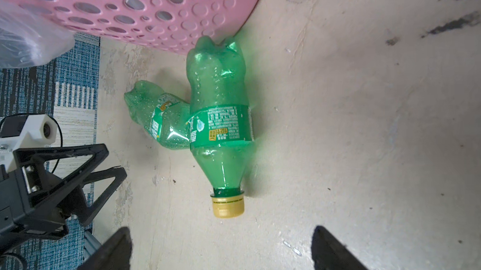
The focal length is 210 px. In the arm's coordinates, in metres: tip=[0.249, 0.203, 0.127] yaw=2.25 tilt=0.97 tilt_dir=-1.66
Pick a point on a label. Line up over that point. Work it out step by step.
Label: pixel (221, 124)
Going straight down, the gripper lands at: (319, 200)
Gap right in the picture ≈ -0.057 m
Gap up in the picture ≈ 0.059 m
Picture right, in the arm's axes = (cos(yaw), sin(yaw)) = (cos(2.25), sin(2.25)) = (-0.628, 0.778)
Picture up, in the arm's axes = (-sin(yaw), cos(yaw)) = (-0.778, -0.628)
Move = gap right * picture right + gap up * picture up = -0.057 * (-0.628, 0.778) + 0.059 * (-0.778, -0.628) = (-0.010, -0.081) m
Target = tip + move = (0.249, 0.203) + (-0.010, -0.081) = (0.239, 0.122) m
Distance to move = sqrt((-0.010)^2 + (-0.081)^2) = 0.082 m
Already lined up (within 0.02 m)? 0.082 >= 0.02, so no
